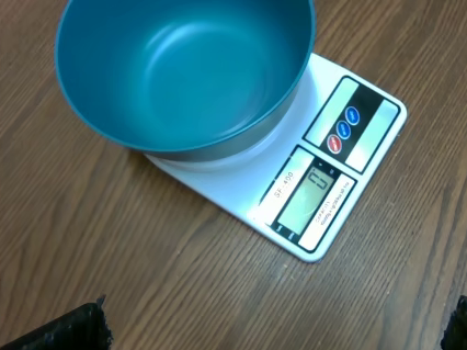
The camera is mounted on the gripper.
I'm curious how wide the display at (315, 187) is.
About 2.1 cm, judging by the image.
